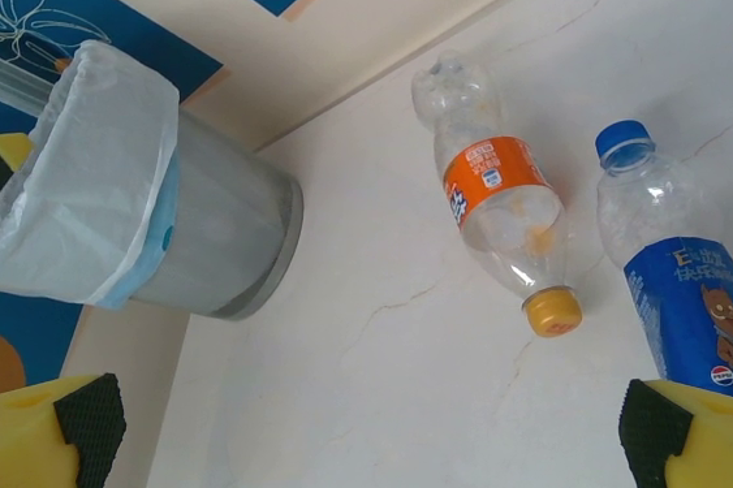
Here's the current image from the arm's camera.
Which gripper side, left or right, should face the blue-labelled bottle seen at (x=660, y=223) for a sideways push, as the camera sees it?
right
To pass between the blue-labelled bottle seen at (x=660, y=223) and the orange-label bottle seen at (x=495, y=164) without going around either, which side of the blue-labelled bottle seen at (x=660, y=223) should the fingers skim past, right or left?
left
